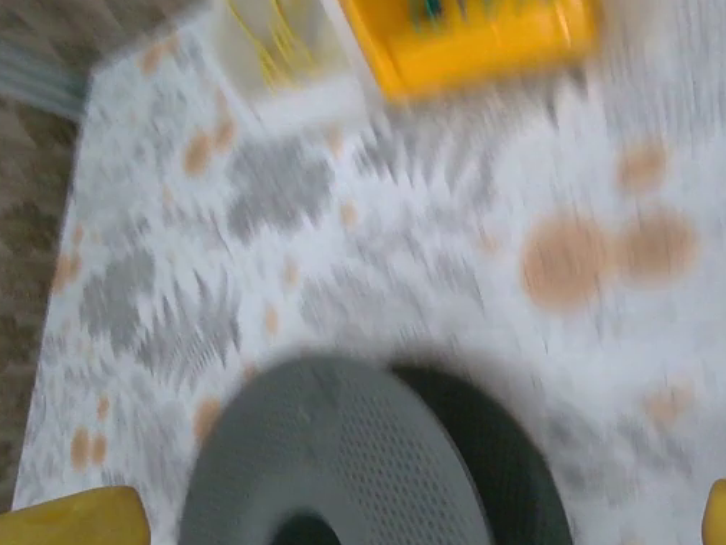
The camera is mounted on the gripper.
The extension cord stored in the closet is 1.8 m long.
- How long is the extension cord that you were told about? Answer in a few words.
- 1.8 m long
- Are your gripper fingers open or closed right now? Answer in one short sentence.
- My gripper is open.
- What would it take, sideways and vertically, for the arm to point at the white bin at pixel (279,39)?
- Left: 0.094 metres / up: 0.070 metres.
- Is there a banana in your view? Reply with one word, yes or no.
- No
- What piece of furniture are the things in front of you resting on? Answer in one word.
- Table
